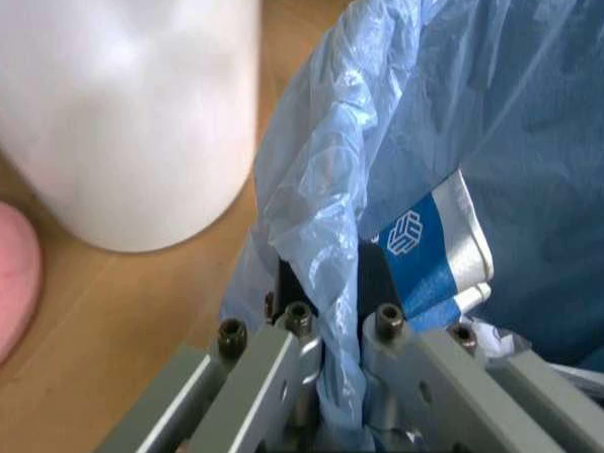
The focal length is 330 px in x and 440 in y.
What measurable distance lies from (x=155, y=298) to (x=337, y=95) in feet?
1.275

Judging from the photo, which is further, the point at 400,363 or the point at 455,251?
the point at 455,251

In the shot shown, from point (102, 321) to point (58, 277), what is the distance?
0.081 metres

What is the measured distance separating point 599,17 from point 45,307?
54.8 cm

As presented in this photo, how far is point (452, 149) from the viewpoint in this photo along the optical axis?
19.8cm

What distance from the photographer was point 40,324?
1.292 feet

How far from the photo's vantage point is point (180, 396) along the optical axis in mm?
74

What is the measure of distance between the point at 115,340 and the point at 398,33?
413mm

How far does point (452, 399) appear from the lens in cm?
7.0

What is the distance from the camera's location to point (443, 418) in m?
0.074

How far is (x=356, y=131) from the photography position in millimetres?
108

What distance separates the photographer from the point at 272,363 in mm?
76

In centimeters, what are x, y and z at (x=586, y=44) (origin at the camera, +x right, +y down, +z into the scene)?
(13.7, -6.6, 15.8)

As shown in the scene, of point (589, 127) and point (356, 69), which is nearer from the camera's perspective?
point (356, 69)

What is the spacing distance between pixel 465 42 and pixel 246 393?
16.8cm

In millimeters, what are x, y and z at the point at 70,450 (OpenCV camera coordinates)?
(-253, 184, 344)

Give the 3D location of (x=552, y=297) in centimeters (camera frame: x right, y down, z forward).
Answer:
(16.5, 3.5, 21.3)

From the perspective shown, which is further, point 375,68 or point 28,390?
point 28,390

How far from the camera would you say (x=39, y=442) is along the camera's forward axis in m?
0.344

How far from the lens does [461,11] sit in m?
0.160

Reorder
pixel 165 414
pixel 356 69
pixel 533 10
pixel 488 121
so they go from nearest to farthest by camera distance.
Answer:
pixel 165 414
pixel 356 69
pixel 533 10
pixel 488 121

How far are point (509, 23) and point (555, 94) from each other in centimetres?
4.1

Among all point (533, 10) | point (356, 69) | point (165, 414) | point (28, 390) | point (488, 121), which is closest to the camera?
point (165, 414)
